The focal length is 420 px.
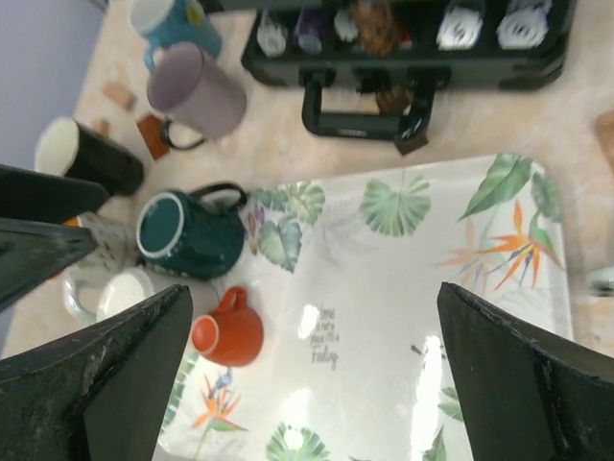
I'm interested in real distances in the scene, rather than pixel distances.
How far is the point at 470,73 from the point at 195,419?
1.482ft

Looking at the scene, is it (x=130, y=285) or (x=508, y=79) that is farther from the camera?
(x=130, y=285)

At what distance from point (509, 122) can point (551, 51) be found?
7.1cm

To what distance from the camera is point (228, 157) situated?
21.14 inches

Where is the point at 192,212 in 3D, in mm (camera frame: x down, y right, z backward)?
(-18, -116, -427)

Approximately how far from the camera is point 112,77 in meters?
0.708

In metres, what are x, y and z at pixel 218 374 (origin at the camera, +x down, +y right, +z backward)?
(0.158, -0.097, -0.459)

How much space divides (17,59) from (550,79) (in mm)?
799

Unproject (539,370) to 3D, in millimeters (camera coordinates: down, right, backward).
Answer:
(27, 46, -79)

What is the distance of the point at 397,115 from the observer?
1.254 ft

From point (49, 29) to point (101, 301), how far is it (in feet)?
1.918

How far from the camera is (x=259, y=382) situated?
0.431 m

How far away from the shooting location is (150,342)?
4.44 inches

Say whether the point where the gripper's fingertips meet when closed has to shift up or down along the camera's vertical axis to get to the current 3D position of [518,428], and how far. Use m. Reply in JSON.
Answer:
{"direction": "down", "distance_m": 0.022}

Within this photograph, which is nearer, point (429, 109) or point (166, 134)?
point (429, 109)

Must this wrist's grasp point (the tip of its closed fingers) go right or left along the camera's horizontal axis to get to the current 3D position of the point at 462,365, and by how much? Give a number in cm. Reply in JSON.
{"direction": "right", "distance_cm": 4.4}

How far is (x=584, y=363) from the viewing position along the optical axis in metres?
0.076

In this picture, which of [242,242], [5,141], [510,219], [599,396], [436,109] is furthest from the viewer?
[5,141]

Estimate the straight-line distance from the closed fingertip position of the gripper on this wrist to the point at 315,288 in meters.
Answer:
0.279

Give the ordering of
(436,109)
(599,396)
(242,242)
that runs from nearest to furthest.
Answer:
(599,396) < (436,109) < (242,242)

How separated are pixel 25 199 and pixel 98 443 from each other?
242 mm

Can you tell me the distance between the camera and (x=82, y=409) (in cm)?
8.2

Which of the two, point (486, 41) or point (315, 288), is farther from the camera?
point (315, 288)

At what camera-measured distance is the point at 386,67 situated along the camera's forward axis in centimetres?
38.9

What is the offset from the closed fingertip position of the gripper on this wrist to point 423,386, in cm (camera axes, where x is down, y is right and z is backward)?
(11.4, 9.8, -20.4)

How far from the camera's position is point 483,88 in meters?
0.395

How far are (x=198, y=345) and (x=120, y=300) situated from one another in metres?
0.092
